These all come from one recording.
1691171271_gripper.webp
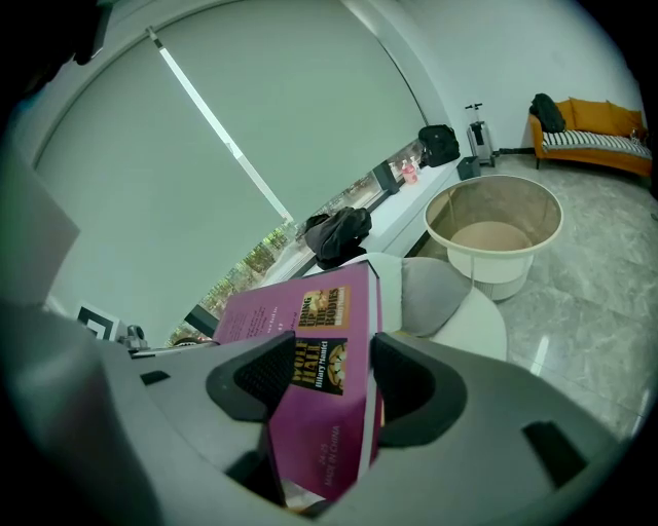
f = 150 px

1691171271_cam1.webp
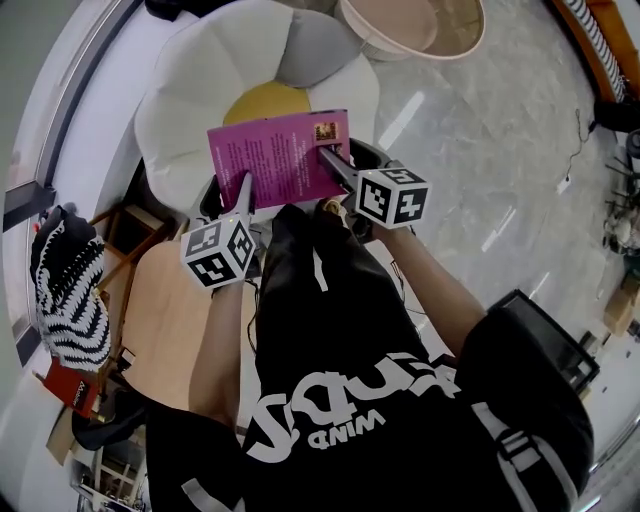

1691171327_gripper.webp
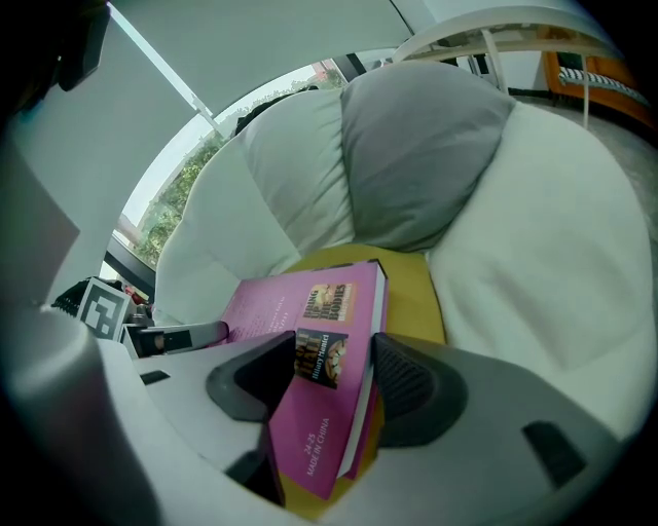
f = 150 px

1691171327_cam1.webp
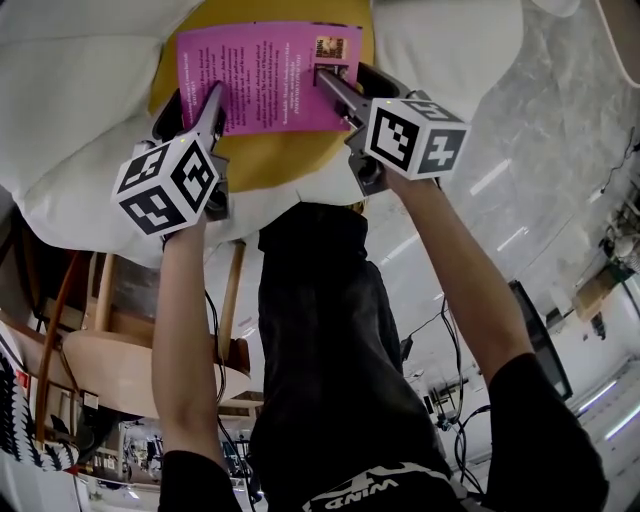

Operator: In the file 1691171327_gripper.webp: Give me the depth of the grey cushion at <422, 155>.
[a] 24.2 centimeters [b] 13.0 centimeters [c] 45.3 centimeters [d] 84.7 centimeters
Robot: b
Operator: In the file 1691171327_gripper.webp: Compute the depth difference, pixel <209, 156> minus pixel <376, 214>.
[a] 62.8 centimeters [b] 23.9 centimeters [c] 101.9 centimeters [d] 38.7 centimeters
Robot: d
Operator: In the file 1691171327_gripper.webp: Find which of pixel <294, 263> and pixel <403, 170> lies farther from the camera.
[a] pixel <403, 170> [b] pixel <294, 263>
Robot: b
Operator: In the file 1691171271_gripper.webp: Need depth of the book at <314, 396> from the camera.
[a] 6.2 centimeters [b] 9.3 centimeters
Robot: a
